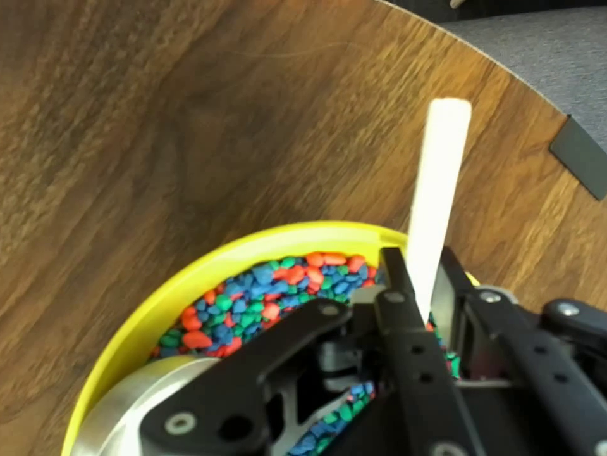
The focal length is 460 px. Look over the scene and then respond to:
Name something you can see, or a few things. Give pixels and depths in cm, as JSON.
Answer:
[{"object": "cereal", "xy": [276, 285], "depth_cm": 18.6}, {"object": "pale handle", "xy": [440, 177], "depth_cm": 13.9}]

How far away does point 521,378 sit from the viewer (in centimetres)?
8.9

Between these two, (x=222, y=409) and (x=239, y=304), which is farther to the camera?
(x=239, y=304)

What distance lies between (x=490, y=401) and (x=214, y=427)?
0.05 meters

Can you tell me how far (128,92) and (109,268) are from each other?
0.08 meters

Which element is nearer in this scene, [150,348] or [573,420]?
[573,420]

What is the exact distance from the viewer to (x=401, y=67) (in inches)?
9.57

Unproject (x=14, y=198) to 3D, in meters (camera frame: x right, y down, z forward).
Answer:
(-0.122, -0.012, 0.204)

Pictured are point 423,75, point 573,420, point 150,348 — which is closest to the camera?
point 573,420

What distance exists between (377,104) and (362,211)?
0.184ft

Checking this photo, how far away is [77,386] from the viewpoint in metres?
0.21

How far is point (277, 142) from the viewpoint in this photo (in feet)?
0.75

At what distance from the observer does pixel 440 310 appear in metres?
0.15

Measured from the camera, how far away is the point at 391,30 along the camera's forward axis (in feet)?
0.79

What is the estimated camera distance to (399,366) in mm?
91

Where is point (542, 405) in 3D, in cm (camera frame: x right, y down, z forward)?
(4.2, 3.1, 7.9)

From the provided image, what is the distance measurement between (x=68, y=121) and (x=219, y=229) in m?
0.08

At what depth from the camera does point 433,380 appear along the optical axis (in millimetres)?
86
